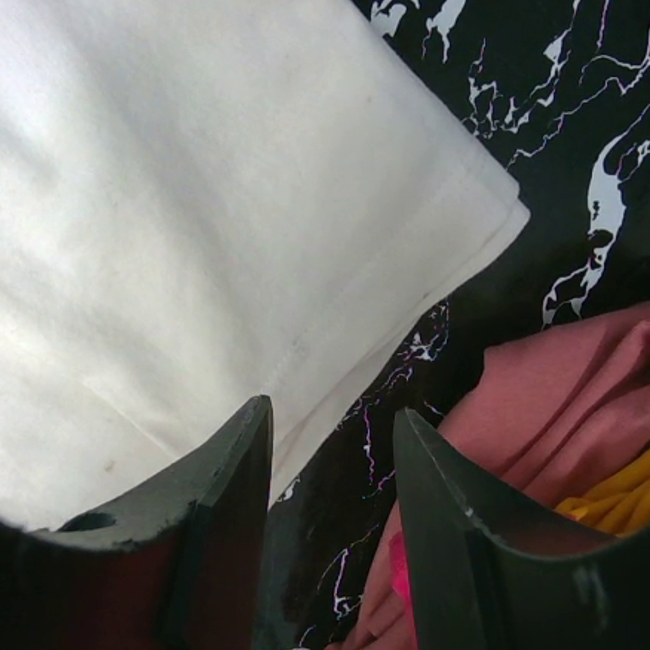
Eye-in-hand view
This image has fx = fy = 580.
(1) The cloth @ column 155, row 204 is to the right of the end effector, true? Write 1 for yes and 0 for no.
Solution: 0
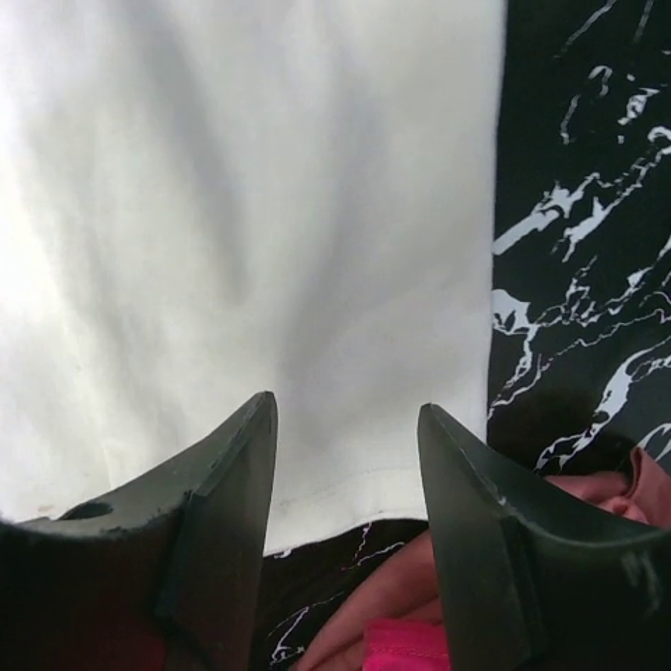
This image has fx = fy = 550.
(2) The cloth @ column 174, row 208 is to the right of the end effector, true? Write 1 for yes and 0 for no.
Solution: 0
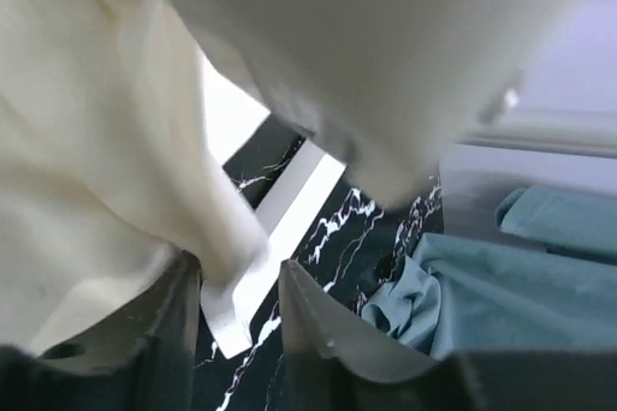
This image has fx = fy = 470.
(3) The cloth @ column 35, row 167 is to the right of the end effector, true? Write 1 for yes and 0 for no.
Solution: 0
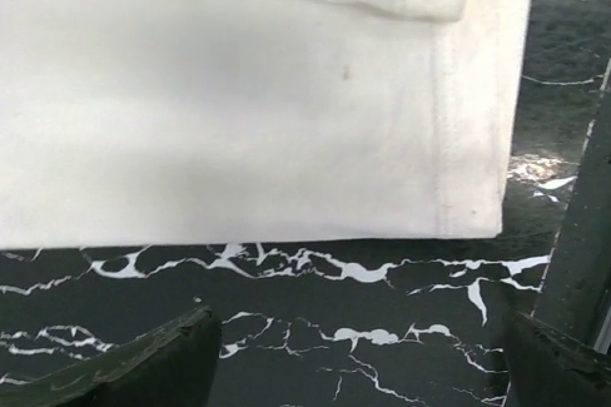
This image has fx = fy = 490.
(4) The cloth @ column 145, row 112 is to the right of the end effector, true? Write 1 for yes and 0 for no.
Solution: 0
